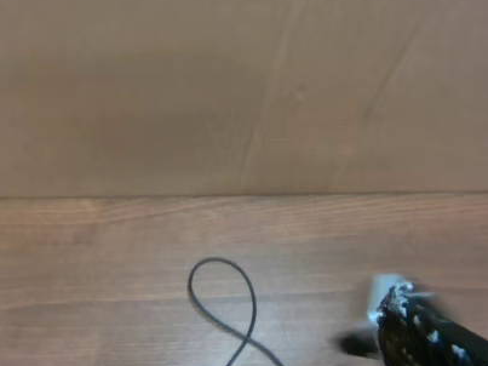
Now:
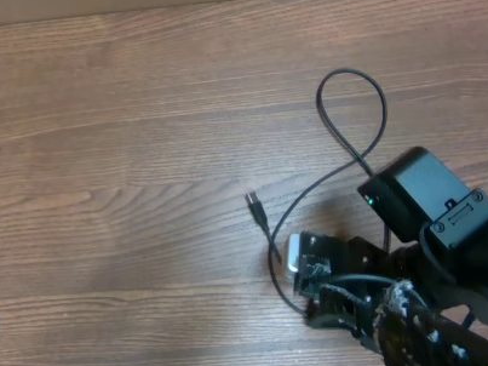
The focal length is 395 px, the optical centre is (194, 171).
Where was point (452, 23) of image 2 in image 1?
[393, 231]
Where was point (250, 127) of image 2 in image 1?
[218, 316]
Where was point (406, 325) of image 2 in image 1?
on the gripper
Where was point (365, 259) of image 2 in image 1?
moved
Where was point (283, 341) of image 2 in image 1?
out of view
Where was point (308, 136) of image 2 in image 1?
[272, 328]
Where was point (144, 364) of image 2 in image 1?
out of view
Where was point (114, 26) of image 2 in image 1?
[102, 209]
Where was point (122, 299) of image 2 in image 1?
out of view
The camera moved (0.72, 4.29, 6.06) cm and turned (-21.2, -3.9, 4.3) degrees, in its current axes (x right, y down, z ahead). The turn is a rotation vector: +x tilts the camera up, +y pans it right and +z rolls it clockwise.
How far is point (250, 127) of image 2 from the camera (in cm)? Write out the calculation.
Same point in image 1: (218, 316)
Lens distortion: small
Corrected for the turn = (218, 316) rotated by (21.2, 3.9, -4.3) degrees = (248, 161)
Shift in y = 161 - 127 = 34 px
Pixels from centre = 161 - 171 = -10 px
Depth = (focal length · move down - pixels from centre · move ahead) / shift = (395 · 4.29 - (-10) · 6.06) / 34 = (1694.55 - (-60.6)) / 34 = 1755.15 / 34 = 51.6 cm
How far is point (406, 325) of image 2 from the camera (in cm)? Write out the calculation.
Same point in image 1: it moves with the camera, so can't triangulate
Depth ≈ 8.4 cm
